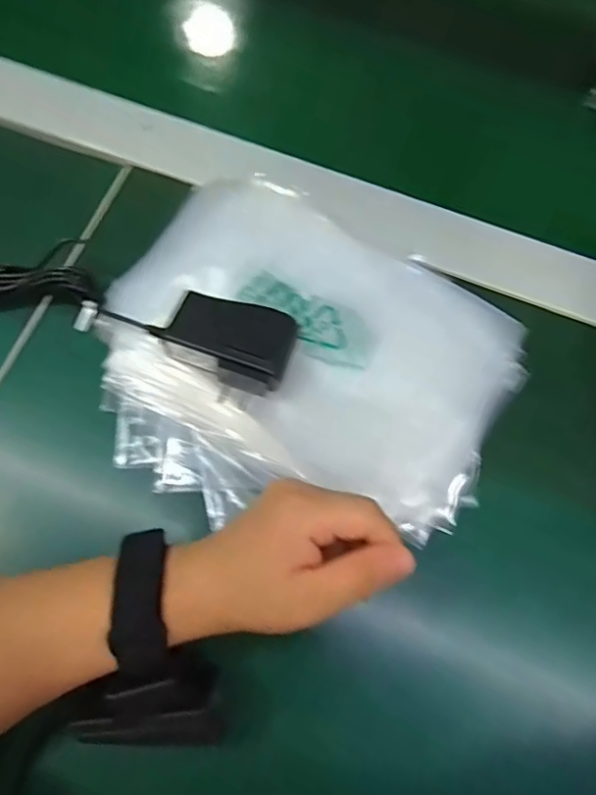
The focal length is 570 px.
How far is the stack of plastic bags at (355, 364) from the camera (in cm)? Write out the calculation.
Opposite edges: (104, 297), (473, 504)
Physical size ≈ 26.1 cm
Size in pixels = sqrt((473 - 104)^2 + (504 - 297)^2) = 423 px
Depth = focal length * physical size / size in pixels = 570 * 26.1 / 423 = 35.2 cm
